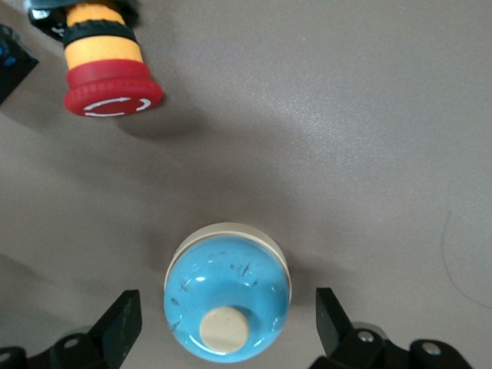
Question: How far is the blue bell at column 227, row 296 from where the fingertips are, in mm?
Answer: 45

